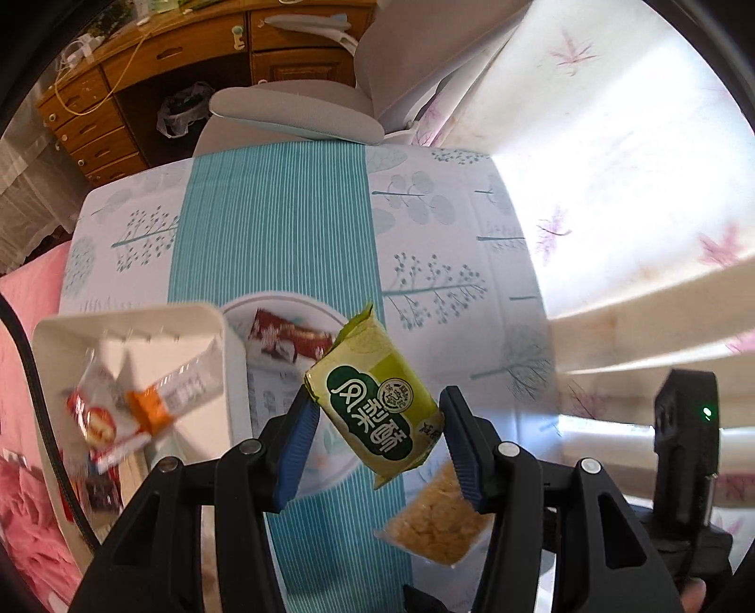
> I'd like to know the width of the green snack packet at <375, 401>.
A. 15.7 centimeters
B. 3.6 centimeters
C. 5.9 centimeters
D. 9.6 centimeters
B
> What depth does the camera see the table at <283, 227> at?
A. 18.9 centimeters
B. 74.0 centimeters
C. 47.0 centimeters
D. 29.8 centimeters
D
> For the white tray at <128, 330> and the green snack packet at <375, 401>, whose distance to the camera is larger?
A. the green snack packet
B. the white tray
B
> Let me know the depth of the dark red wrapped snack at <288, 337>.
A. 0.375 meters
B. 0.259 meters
B
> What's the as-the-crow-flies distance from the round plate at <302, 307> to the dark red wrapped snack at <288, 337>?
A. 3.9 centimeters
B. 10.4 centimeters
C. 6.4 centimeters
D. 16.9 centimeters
A
